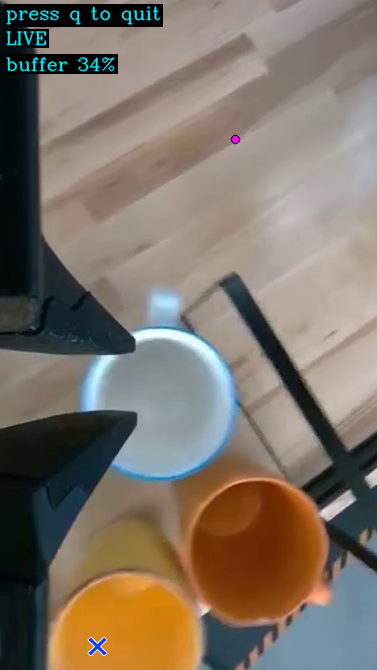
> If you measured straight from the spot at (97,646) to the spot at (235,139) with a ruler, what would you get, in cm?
Roughly 42.9 centimeters.
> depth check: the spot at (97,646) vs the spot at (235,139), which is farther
I'd go with the spot at (235,139).
